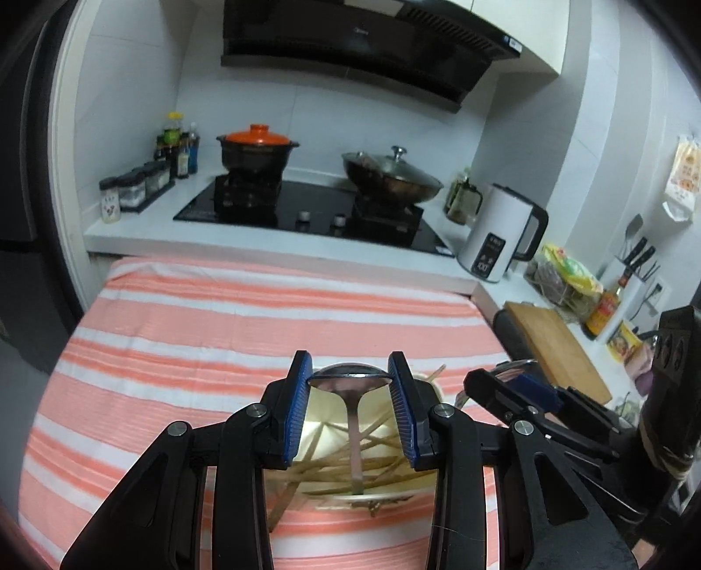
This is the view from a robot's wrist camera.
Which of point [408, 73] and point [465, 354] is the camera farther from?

Point [408, 73], I'd say.

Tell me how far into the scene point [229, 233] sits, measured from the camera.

Its depth is about 21.7 inches.

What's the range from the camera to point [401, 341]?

Its depth is about 19.2 inches.

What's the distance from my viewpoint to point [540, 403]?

Looks like 3.9 inches.

